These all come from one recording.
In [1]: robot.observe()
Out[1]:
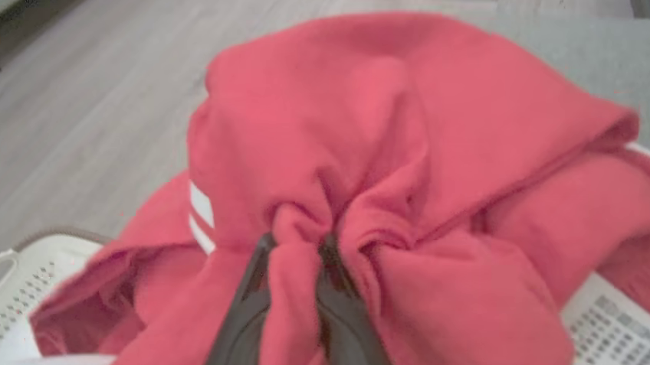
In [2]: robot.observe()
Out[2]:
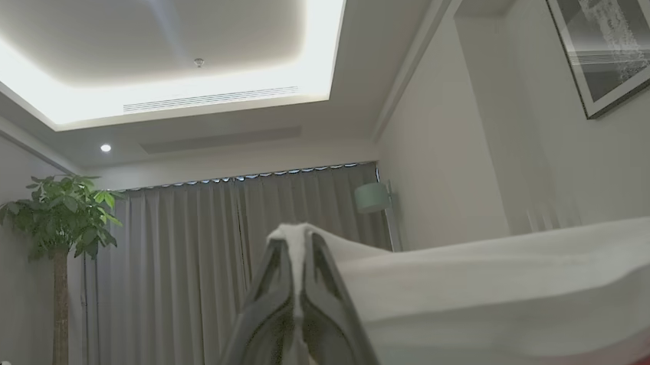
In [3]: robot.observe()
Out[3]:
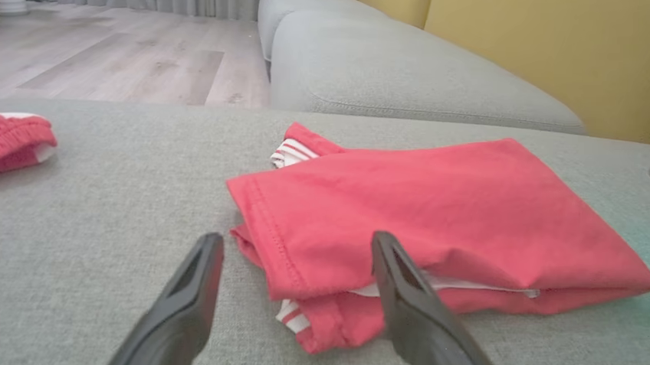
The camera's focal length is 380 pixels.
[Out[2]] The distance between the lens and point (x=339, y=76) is 286.1 cm.
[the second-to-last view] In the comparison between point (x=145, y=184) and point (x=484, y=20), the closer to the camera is point (x=484, y=20).
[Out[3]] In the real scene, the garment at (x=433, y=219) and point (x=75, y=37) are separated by 259.6 cm, point to point.
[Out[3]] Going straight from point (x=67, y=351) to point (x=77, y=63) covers 198.4 cm.
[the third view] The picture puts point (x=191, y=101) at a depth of 146.8 cm.
